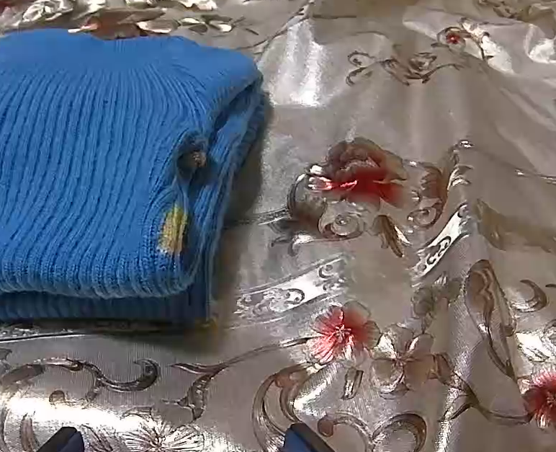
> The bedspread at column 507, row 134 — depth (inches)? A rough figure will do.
I'd say 12 in.
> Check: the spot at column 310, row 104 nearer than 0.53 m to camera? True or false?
True.
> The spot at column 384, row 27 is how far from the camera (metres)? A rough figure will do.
Depth: 0.42 m.
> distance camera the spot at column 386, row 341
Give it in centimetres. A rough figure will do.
20 cm or so.
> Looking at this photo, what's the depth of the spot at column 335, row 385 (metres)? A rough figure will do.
I'd say 0.18 m.
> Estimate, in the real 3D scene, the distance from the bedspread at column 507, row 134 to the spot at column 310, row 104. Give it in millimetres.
It comes to 124 mm.
